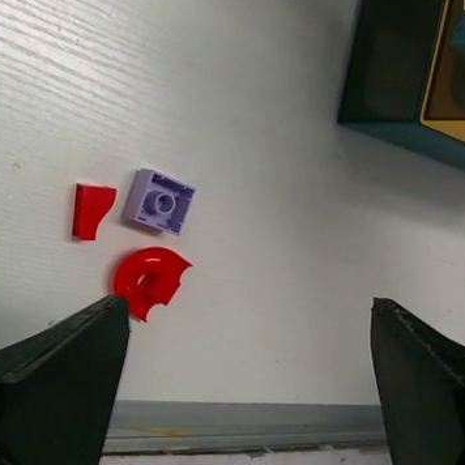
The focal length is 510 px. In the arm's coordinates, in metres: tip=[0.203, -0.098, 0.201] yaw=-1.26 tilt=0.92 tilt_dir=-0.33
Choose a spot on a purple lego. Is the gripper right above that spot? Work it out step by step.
Purple lego: pixel (158, 203)
Going straight down, the gripper lands at: (54, 228)
Offset right in the image ≈ 0.061 m
Offset up in the image ≈ 0.012 m
Image right, in the arm's axes = (cos(yaw), sin(yaw)) = (cos(-1.26), sin(-1.26)) = (0.306, -0.952)
Image up, in the arm's axes = (-sin(yaw), cos(yaw)) = (0.952, 0.306)
Move = offset right × image right + offset up × image up = 0.061 × (0.306, -0.952) + 0.012 × (0.952, 0.306) = (0.030, -0.054) m
New position = tip + move = (0.203, -0.098) + (0.030, -0.054) = (0.233, -0.152) m
Distance to move = √(0.030² + (-0.054)²) = 0.062 m
Lined up (within 0.02 m)? 0.062 ≥ 0.02, so no
